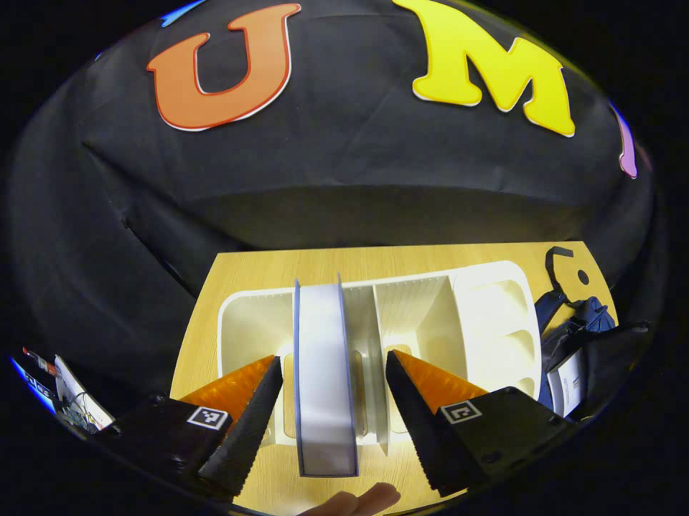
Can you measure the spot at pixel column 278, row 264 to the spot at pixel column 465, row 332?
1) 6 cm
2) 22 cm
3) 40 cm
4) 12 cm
3
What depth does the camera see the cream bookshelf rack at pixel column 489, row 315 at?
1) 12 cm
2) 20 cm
2
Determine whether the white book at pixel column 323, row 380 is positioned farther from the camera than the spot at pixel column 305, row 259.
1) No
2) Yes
1
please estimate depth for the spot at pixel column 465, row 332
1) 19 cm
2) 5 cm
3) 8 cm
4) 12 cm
1
